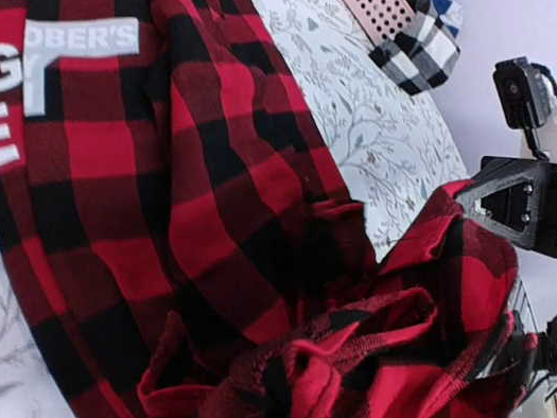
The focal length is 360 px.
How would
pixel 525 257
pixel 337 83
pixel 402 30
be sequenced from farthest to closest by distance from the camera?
pixel 525 257, pixel 402 30, pixel 337 83

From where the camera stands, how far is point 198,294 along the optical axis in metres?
0.189

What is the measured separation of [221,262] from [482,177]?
17.9cm

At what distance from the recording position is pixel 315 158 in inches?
11.97

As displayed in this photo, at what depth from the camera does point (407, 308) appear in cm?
12.5

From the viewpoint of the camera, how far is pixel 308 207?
0.869 feet

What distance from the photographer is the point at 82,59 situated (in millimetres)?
187

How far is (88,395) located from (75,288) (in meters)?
0.054

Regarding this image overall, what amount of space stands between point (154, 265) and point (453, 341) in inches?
5.87

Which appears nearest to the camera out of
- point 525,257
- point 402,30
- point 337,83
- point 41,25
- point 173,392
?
point 173,392

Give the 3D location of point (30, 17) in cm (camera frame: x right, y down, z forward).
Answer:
(-15.9, -12.1, 17.1)

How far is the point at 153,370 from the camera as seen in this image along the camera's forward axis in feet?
0.526

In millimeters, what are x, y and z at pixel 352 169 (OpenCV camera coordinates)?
(73, -39, 349)

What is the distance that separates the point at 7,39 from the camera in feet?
0.530

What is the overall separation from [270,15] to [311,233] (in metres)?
0.256

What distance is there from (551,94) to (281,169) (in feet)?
0.706

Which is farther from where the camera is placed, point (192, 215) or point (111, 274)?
point (192, 215)

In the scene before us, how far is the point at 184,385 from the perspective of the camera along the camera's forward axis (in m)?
0.154

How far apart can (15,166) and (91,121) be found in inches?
2.00

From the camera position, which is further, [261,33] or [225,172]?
[261,33]

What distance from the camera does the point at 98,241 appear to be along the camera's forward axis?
17.2 cm

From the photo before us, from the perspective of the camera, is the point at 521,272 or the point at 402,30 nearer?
the point at 402,30

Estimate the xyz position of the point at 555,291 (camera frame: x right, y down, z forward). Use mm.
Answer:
(563, 166, 574)
